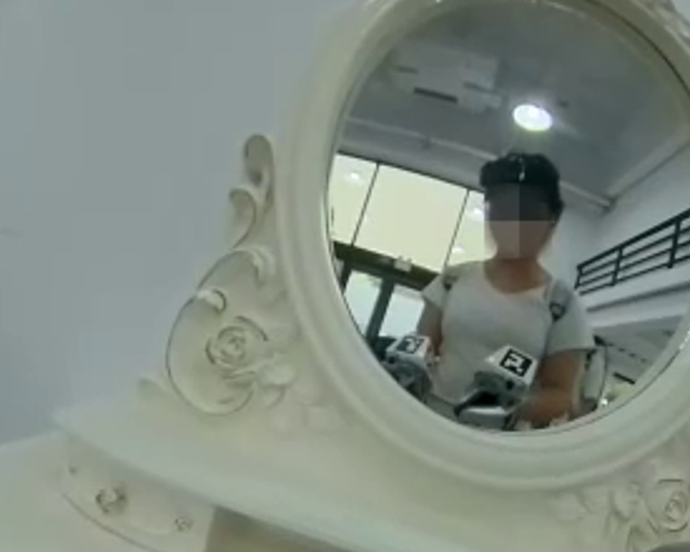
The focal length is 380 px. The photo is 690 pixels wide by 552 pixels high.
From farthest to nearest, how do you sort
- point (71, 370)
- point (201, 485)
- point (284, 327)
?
1. point (71, 370)
2. point (284, 327)
3. point (201, 485)

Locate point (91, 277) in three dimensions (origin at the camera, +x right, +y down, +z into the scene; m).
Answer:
(-0.336, -0.018, 0.462)

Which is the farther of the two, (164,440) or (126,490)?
(164,440)

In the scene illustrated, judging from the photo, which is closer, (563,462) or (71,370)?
(563,462)

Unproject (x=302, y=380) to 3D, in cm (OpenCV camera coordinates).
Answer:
(-4.3, 10.4, 37.4)

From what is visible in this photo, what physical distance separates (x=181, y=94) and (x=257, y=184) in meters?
0.215

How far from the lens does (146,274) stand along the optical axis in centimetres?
43.5

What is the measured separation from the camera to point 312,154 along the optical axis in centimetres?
41.3

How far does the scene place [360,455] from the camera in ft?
1.149

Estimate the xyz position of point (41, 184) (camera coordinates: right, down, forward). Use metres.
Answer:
(-0.459, -0.178, 0.518)

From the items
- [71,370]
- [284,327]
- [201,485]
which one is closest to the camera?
[201,485]

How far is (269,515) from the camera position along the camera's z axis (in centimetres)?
23.5

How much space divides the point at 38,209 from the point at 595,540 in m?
0.862

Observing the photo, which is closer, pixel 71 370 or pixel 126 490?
pixel 126 490

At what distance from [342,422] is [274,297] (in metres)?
0.146

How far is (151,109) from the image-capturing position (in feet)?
1.668

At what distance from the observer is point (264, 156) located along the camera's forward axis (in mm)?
418

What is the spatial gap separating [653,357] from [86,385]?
0.678 metres

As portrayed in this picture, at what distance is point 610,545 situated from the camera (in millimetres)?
295

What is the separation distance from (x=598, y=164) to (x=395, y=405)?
1.190 feet

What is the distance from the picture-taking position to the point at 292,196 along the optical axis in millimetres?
405

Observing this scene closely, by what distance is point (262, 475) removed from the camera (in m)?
0.301

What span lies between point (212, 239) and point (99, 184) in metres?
0.228
